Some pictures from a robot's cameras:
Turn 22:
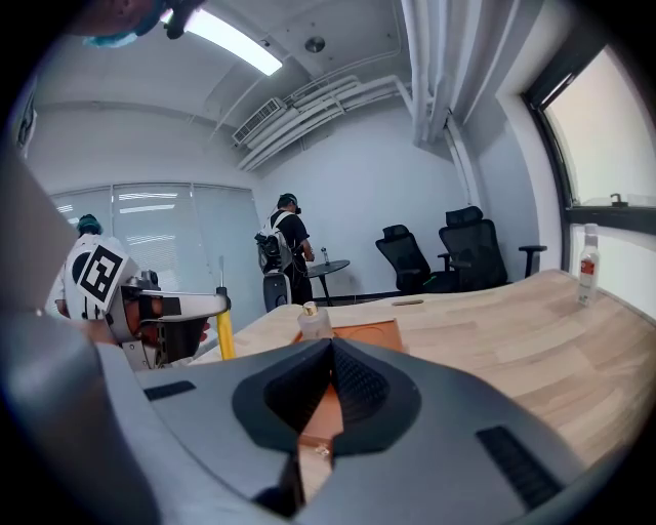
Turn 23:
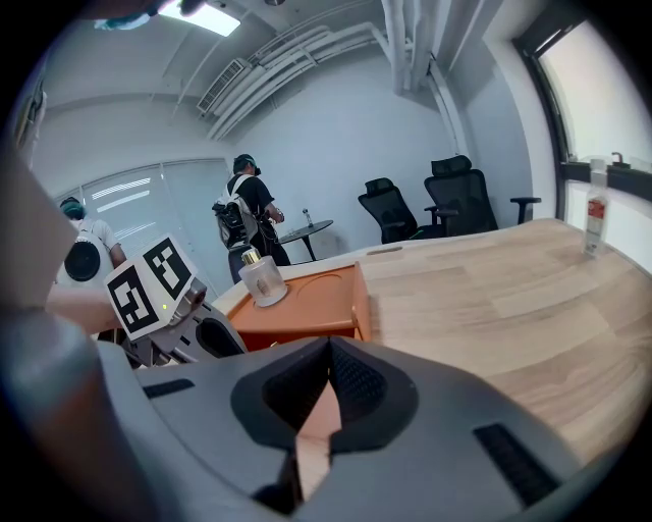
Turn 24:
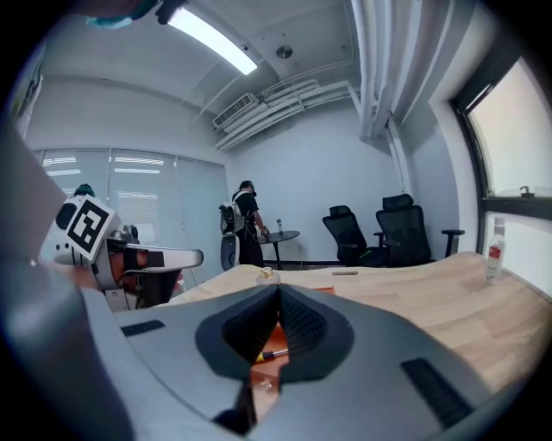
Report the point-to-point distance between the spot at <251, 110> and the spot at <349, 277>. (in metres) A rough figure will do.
2.5
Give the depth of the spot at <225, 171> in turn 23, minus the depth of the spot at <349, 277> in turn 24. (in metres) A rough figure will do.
1.5
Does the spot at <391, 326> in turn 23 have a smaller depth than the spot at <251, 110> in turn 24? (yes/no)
Yes
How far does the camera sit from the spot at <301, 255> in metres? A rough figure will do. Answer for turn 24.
2.3
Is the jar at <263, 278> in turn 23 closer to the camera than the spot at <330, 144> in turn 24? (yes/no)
Yes
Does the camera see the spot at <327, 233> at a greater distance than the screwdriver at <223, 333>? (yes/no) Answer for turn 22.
Yes
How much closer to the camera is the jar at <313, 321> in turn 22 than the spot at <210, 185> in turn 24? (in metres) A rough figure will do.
2.0
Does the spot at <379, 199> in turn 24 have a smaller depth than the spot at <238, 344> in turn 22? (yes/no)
No
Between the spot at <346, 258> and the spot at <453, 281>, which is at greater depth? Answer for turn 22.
spot at <346, 258>
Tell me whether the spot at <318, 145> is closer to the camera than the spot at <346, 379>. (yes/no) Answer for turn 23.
No
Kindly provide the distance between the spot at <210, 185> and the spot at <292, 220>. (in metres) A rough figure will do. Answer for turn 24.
1.7
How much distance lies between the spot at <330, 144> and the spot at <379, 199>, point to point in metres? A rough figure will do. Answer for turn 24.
1.1
